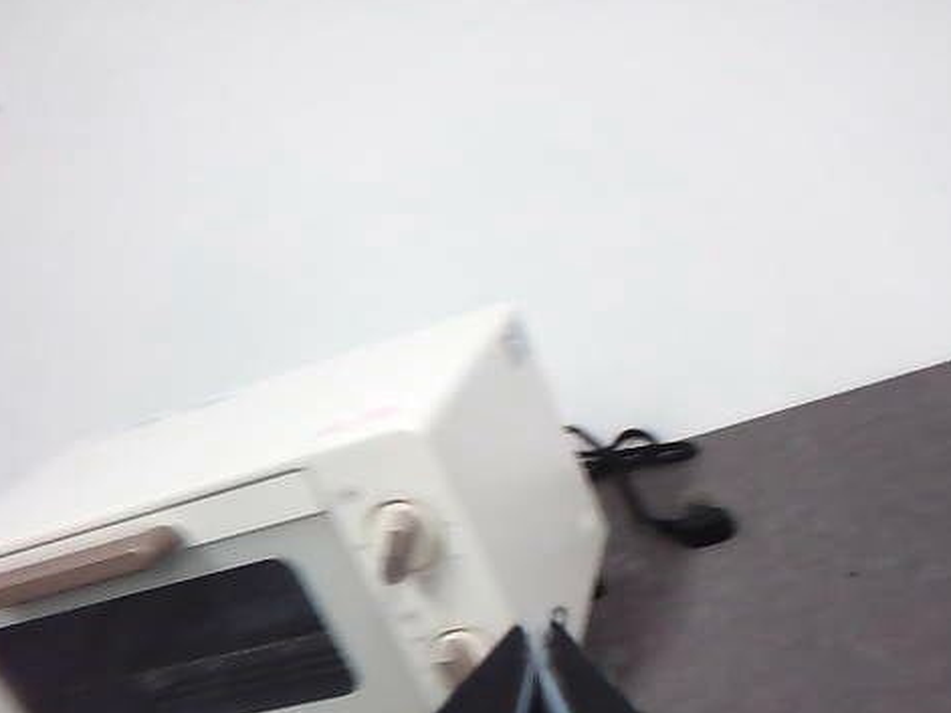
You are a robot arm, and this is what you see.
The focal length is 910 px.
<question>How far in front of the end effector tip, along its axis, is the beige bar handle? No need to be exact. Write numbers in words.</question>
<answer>Twenty-seven centimetres</answer>
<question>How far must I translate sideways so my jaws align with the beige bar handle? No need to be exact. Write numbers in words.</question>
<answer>Left: twenty centimetres</answer>
